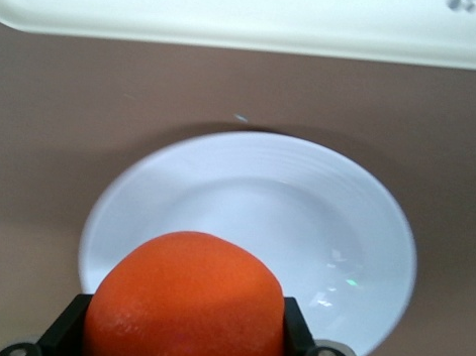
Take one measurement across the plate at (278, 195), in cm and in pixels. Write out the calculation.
Real size ≈ 20.4 cm
Edges: (103, 194), (414, 268)
Size in pixels = √((414 - 103)² + (268 - 194)²) = 320 px
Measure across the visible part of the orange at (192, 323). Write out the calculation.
Real size ≈ 6.6 cm
Edges: (85, 323), (282, 323)
Size in pixels = 282 - 85 = 197 px
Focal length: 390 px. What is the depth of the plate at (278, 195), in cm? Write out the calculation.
Distance from the camera = focal length · real size / size in pixels = 390 · 20.4 / 320 = 24.9 cm
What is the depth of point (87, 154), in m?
0.262
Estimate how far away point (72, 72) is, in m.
0.238
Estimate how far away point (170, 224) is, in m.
0.261
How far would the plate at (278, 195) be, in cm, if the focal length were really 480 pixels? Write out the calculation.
Distance from the camera = focal length · real size / size in pixels = 480 · 20.4 / 320 = 30.6 cm
